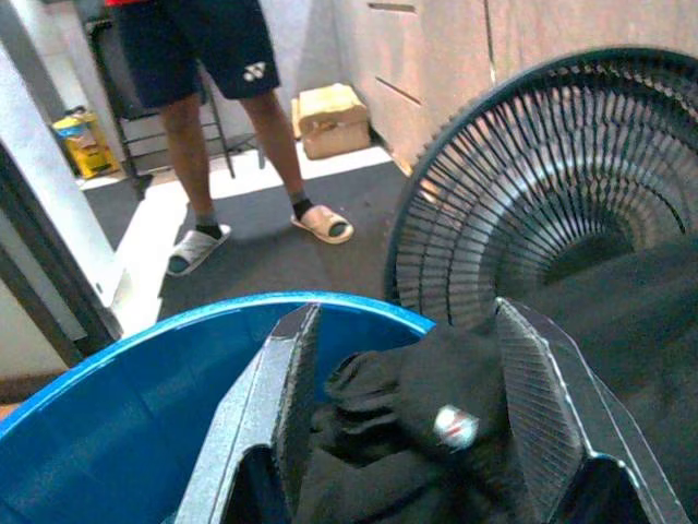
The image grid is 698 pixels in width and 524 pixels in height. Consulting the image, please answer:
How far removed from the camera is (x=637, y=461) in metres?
0.066

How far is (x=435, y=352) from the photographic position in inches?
8.56

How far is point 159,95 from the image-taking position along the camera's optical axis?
1.077 meters

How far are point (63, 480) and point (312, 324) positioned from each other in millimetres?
269

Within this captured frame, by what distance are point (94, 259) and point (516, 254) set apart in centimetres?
103.6

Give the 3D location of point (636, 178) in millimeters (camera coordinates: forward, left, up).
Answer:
(344, -221, 64)

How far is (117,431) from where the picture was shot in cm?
29.6

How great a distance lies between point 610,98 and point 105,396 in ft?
1.345

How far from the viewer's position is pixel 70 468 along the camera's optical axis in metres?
0.275

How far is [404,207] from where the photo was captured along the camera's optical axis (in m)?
0.331

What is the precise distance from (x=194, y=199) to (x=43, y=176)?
399 mm

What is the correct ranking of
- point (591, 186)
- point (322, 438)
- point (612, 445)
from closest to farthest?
point (612, 445) → point (322, 438) → point (591, 186)

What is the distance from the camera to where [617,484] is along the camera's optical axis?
66mm

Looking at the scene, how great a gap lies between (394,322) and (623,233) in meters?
0.219

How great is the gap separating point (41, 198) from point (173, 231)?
591mm

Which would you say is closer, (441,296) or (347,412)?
(347,412)

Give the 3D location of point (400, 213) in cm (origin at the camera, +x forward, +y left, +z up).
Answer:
(33.2, -3.7, 3.6)

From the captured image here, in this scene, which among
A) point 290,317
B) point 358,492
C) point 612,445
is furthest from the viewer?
point 358,492

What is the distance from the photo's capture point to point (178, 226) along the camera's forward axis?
1.550 meters

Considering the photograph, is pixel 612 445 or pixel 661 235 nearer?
pixel 612 445

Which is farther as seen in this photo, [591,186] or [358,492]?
[591,186]

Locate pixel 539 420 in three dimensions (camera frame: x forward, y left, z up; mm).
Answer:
(83, -35, -30)

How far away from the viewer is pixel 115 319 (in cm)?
108.4
